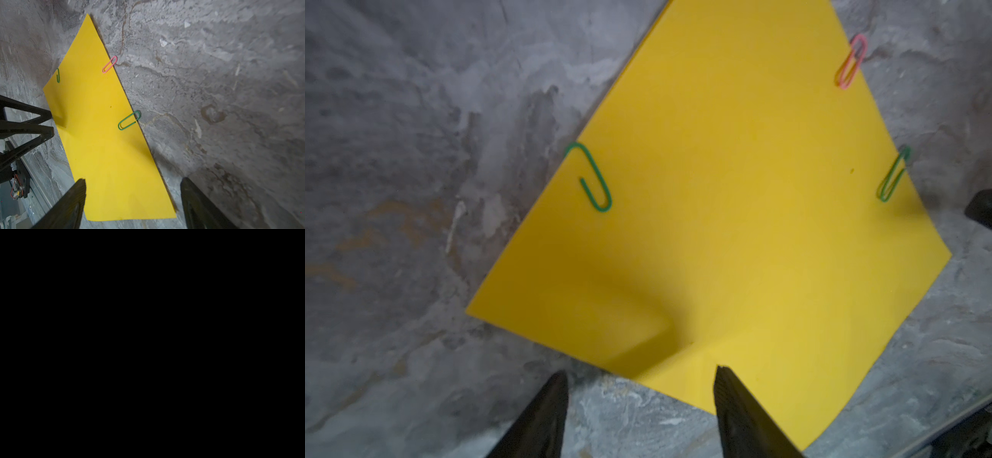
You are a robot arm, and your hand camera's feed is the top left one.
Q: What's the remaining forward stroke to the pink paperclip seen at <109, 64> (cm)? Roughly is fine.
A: 8
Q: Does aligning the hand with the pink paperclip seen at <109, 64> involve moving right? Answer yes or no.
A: No.
